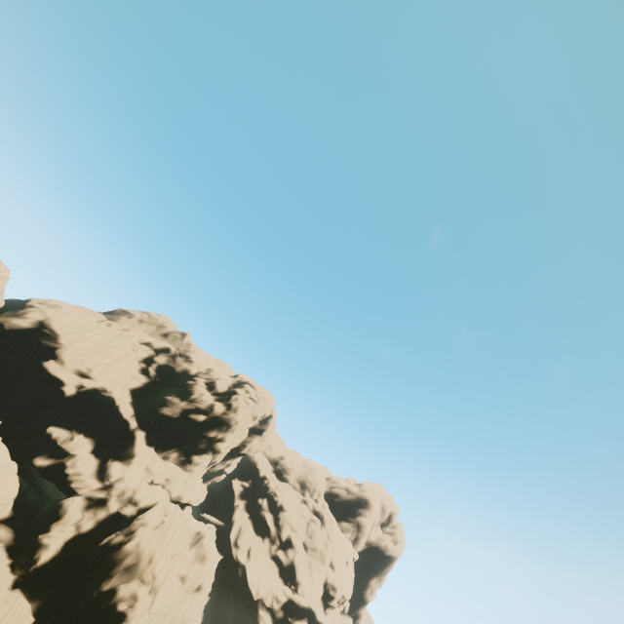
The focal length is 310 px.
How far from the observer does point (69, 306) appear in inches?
1964

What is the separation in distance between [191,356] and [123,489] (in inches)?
920

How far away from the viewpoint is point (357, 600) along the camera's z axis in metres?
78.3

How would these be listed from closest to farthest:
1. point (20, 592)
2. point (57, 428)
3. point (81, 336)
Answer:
point (20, 592) → point (57, 428) → point (81, 336)

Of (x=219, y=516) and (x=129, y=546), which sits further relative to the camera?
(x=219, y=516)

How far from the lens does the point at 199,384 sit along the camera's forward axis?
48.1 m

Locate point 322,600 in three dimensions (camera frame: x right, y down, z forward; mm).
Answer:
(1659, 46691, 50562)

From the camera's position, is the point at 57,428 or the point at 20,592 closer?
the point at 20,592

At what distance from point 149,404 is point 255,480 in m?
31.9

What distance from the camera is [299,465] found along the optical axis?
239 ft

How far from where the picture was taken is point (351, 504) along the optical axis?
76.8 meters

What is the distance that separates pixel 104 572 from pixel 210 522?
2262 centimetres

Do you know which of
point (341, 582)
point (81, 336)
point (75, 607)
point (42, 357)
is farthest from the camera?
point (341, 582)

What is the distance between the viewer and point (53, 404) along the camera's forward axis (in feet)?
125

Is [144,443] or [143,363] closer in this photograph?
[144,443]

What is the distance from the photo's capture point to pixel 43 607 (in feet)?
91.8

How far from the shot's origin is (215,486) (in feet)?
207

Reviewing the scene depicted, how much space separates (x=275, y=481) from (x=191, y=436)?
1101 inches

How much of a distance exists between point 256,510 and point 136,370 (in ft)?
108

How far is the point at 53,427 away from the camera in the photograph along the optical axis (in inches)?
1410

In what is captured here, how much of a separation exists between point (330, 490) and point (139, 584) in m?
54.9

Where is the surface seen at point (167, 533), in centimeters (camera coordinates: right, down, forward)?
(-1579, 2419, 3403)

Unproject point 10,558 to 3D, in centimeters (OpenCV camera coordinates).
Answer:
(-2640, 2154, 2730)
